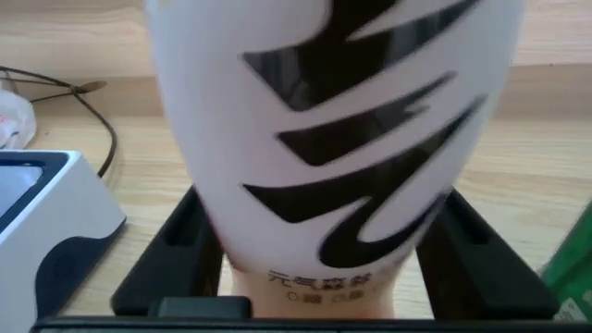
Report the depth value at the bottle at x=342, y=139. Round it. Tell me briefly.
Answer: About 2 inches from the camera.
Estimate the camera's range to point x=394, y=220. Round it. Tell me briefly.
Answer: I'd estimate 3 inches.
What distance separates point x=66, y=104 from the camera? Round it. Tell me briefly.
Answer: The camera is 17 inches from point x=66, y=104.
